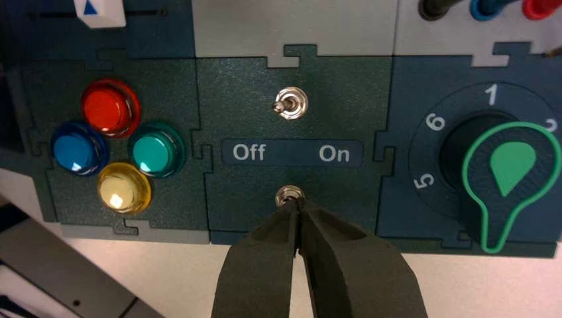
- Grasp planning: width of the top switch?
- 0.017 meters
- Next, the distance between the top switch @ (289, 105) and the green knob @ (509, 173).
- 0.105 meters
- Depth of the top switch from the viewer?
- 0.145 meters
